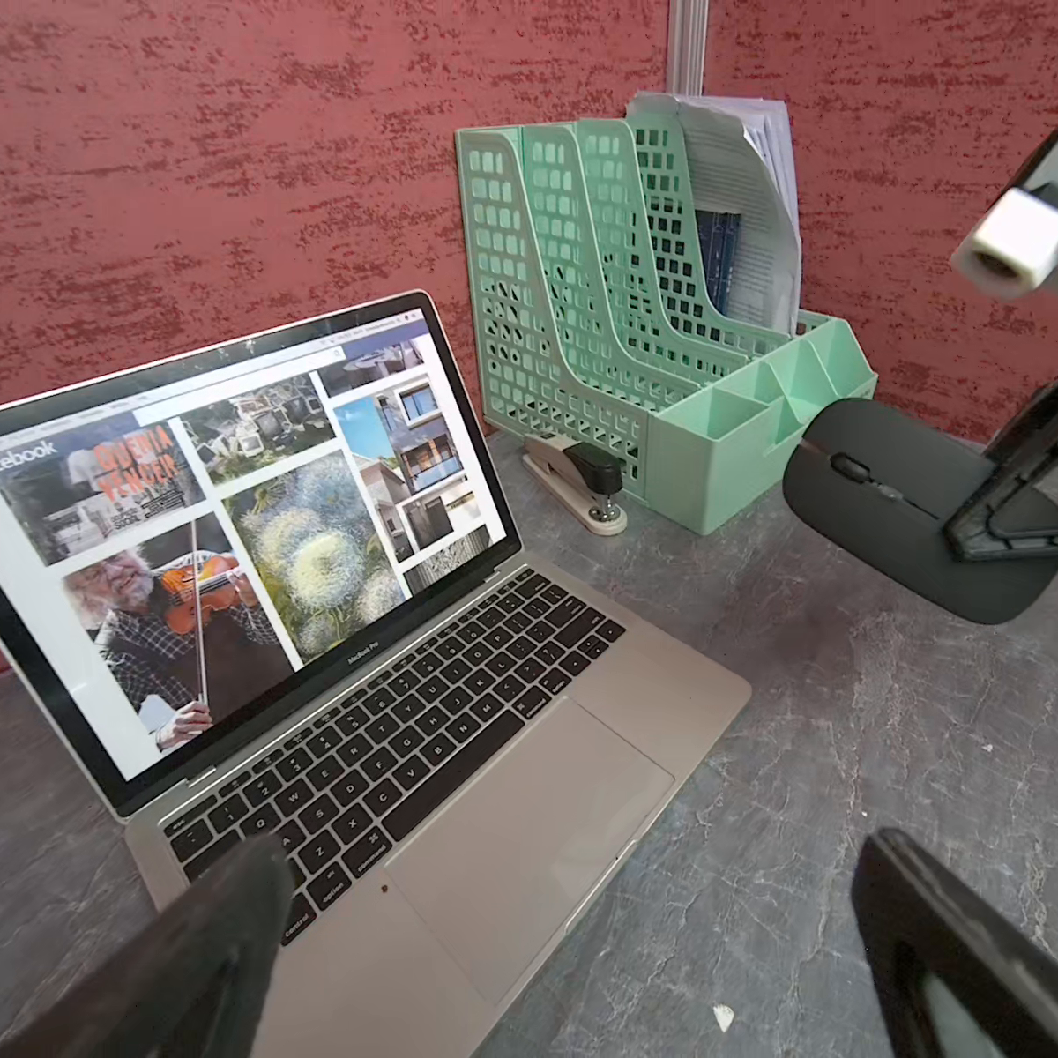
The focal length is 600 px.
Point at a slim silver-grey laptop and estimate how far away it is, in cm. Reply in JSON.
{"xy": [221, 534], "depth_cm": 35.5}
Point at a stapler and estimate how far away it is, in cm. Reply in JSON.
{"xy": [574, 468], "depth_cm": 54.3}
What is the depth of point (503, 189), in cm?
54.6
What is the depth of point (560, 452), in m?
0.555
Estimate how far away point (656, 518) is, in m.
0.547
